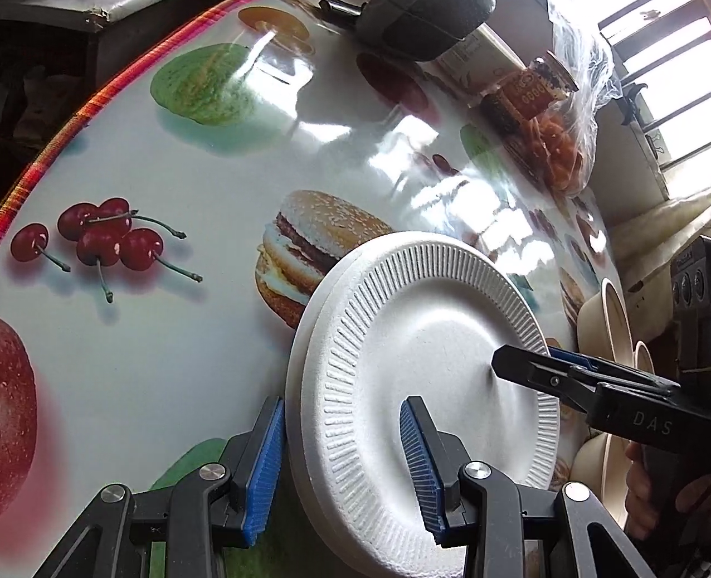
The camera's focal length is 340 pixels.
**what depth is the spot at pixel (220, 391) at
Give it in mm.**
Roughly 118 millimeters.

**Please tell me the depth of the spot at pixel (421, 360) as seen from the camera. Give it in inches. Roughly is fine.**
Roughly 6 inches.

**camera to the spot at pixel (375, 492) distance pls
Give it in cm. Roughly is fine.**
Roughly 11 centimeters.

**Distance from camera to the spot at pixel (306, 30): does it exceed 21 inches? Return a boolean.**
False

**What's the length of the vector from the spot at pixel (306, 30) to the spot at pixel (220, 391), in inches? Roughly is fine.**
Roughly 12 inches.

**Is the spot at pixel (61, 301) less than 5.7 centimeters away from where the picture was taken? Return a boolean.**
False

